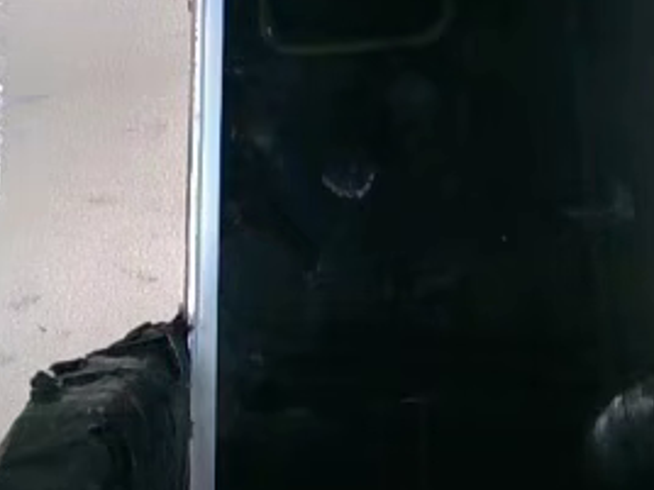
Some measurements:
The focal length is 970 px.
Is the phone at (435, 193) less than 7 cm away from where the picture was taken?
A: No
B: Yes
A: No
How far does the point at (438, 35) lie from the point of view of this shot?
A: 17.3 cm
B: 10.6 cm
B: 10.6 cm
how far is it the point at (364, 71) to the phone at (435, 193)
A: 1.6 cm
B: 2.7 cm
A: 1.6 cm
